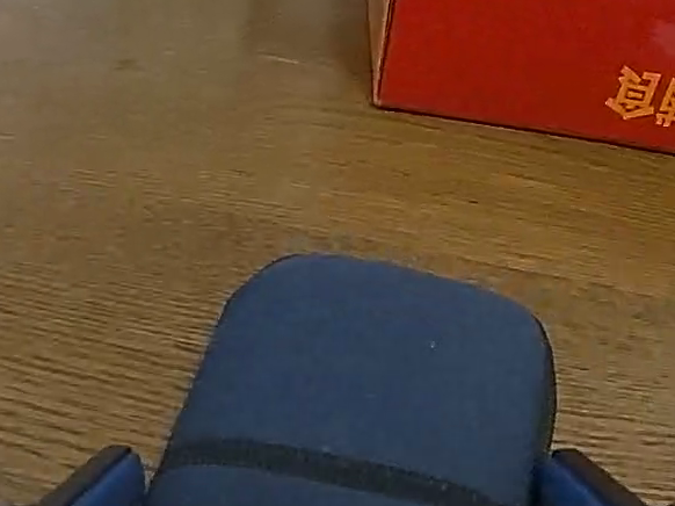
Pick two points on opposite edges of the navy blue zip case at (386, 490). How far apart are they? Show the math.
Real size ~ 6.5 cm
Edges: (154, 474), (535, 501)
Size in the image = sqrt((535 - 154)**2 + (501 - 474)**2) = 382 px
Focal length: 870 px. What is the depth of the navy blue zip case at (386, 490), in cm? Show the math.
Distance from the camera = focal length * real size / size in the image = 870 * 6.5 / 382 = 14.8 cm
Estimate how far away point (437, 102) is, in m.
0.31
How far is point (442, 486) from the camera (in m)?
0.14
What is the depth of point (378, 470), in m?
0.14
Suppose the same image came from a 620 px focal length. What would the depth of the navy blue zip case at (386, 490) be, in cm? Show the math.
Distance from the camera = focal length * real size / size in the image = 620 * 6.5 / 382 = 10.5 cm
